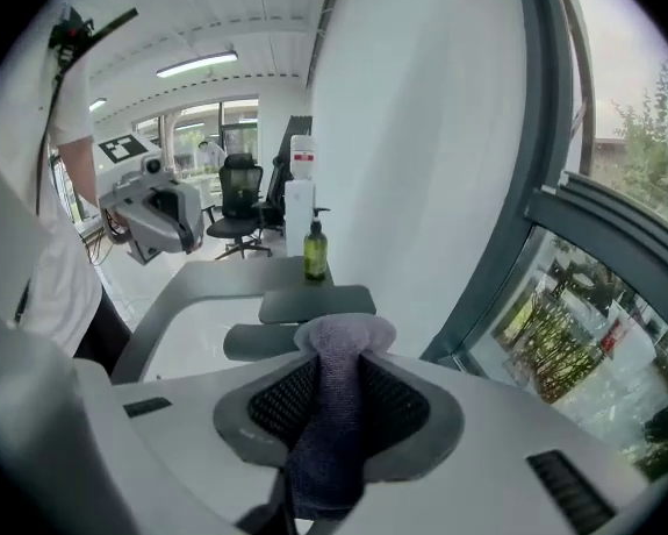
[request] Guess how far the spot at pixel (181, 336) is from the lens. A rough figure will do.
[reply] ~0.30 meters
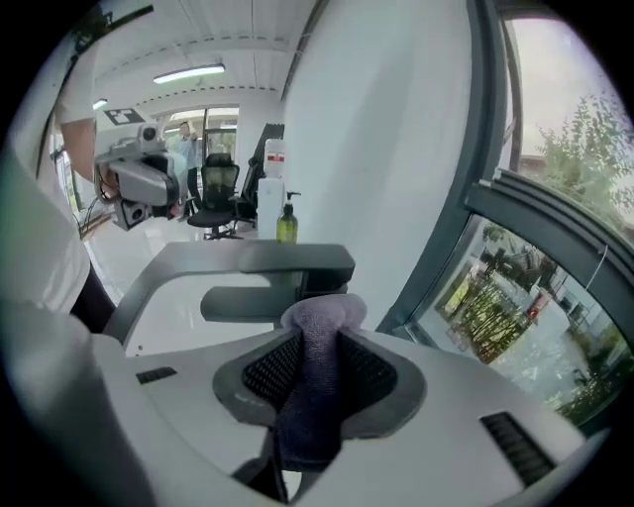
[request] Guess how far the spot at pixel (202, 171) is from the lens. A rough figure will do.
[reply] ~1.50 meters
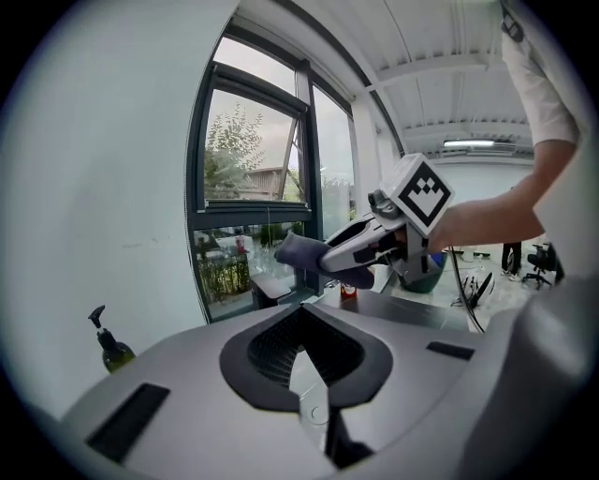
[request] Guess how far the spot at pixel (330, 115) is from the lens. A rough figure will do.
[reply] ~1.30 meters
